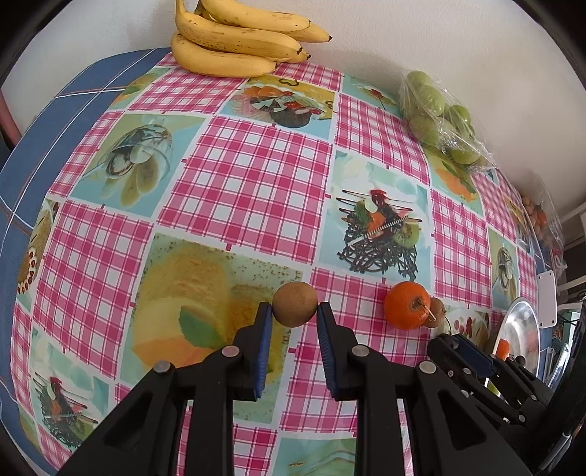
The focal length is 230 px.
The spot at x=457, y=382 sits 10.2 cm from the camera.
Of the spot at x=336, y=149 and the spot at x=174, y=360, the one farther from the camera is the spot at x=336, y=149.
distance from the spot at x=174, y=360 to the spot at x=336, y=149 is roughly 22.7 cm
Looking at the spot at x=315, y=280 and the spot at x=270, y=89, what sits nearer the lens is the spot at x=315, y=280.
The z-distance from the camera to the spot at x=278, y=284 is 15.5 cm.
